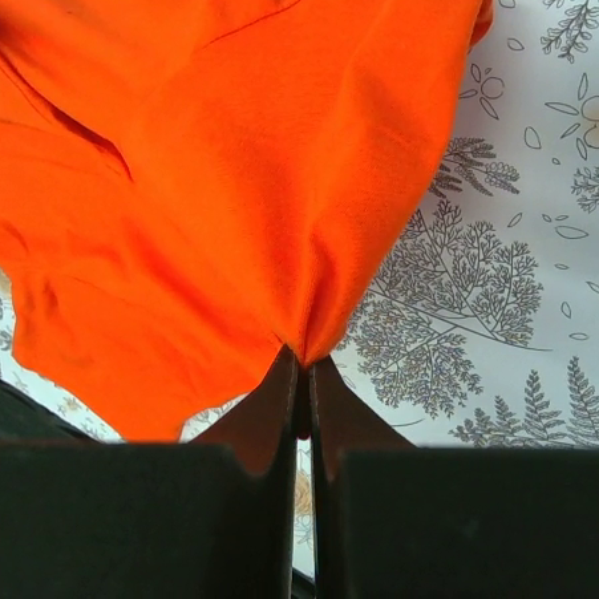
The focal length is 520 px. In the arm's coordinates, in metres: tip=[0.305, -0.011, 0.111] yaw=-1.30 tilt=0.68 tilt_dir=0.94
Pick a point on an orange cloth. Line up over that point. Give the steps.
Orange cloth: at (190, 150)
Going straight down, the gripper lands at: (410, 259)
Error right in the picture ≈ -0.073 m
Error up in the picture ≈ 0.049 m
Picture right, in the arm's axes = (cos(yaw), sin(yaw)) = (cos(-1.30), sin(-1.30)) = (0.267, -0.964)
Picture up, in the arm's axes = (-sin(yaw), cos(yaw)) = (0.964, 0.267)
Move = error right × picture right + error up × picture up = -0.073 × (0.267, -0.964) + 0.049 × (0.964, 0.267) = (0.028, 0.083) m
New position = tip + move = (0.305, -0.011) + (0.028, 0.083) = (0.333, 0.072) m
Distance to move = √(0.028² + 0.083²) = 0.088 m
Lined up already (within 0.02 m)? 0.088 ≥ 0.02, so no
